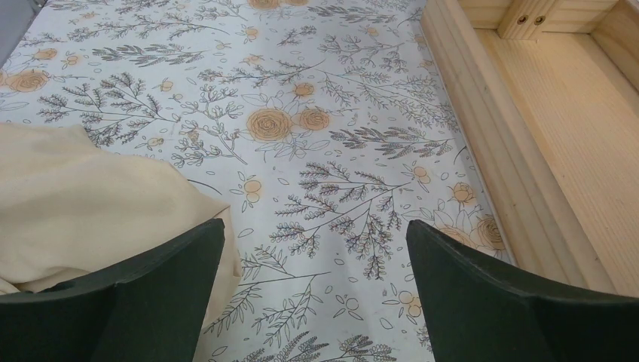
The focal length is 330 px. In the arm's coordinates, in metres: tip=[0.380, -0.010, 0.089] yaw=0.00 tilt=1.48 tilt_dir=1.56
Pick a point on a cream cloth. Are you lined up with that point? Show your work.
Cream cloth: at (96, 204)
Going straight down, the gripper lands at: (306, 281)
Offset right in the image ≈ -0.109 m
Offset up in the image ≈ 0.013 m
Image right, in the arm's axes = (cos(yaw), sin(yaw)) = (cos(0.00), sin(0.00)) = (1.000, 0.000)
Image up, in the arm's axes = (-sin(yaw), cos(yaw)) = (0.000, 1.000)
Move = offset right × image right + offset up × image up = -0.109 × (1.000, 0.000) + 0.013 × (0.000, 1.000) = (-0.109, 0.013) m
Target = tip + move = (0.380, -0.010) + (-0.109, 0.013) = (0.271, 0.003) m
Distance to move = √((-0.109)² + 0.013²) = 0.110 m
Lined up (within 0.02 m)? 0.110 ≥ 0.02, so no
